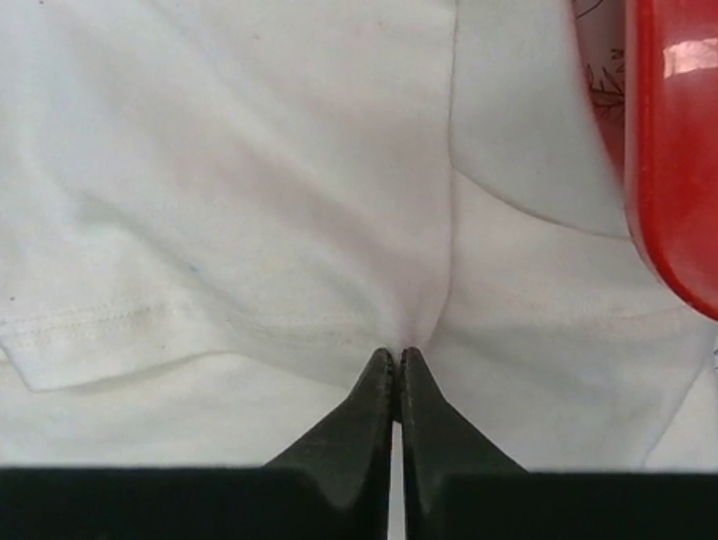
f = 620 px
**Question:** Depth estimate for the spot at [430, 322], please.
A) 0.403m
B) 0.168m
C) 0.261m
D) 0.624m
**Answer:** B

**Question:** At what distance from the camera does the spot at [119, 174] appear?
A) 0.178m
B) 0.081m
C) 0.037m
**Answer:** A

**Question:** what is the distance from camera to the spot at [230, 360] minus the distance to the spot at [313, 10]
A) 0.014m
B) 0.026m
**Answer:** B

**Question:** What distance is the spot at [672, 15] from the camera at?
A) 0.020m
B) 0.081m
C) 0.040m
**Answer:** B

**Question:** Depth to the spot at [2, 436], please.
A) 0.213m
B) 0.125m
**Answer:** A

